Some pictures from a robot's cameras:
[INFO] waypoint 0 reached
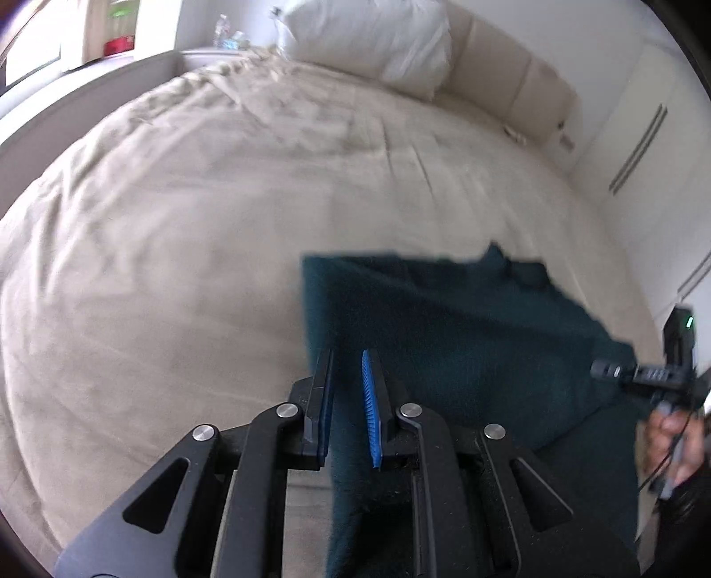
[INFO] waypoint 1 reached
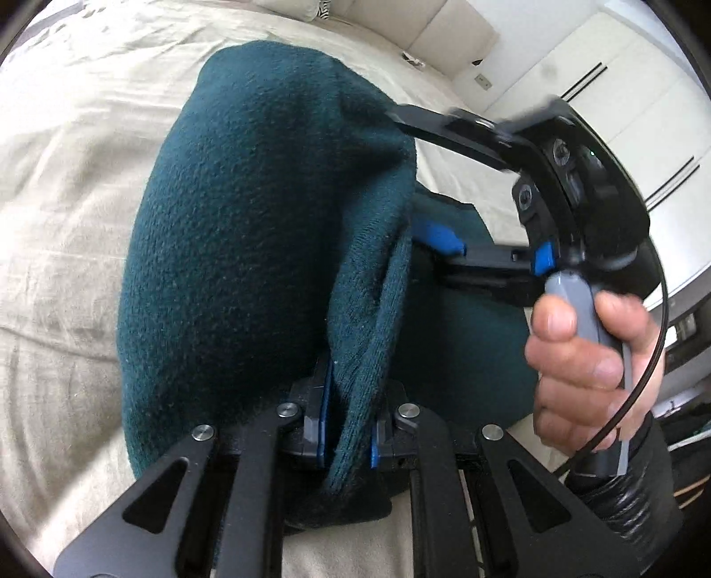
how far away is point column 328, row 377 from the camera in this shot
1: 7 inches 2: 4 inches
2
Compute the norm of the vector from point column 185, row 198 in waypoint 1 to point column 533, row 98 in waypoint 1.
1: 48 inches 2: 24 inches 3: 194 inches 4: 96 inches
4
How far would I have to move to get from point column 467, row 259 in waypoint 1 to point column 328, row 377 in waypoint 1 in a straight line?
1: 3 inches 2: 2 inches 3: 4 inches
3
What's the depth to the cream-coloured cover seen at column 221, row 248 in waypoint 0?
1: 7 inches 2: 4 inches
1
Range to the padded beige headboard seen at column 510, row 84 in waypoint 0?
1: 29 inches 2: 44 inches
2
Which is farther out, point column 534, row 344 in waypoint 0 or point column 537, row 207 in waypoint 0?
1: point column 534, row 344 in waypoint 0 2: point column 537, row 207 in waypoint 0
2
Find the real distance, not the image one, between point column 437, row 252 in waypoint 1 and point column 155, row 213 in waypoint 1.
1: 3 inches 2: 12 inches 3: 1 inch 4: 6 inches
4
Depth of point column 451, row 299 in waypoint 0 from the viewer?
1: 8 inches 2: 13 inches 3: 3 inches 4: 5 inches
1
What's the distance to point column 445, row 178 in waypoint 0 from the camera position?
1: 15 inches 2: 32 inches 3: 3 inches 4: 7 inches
1
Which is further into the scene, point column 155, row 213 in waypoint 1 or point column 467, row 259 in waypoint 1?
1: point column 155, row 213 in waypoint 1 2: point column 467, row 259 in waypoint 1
2
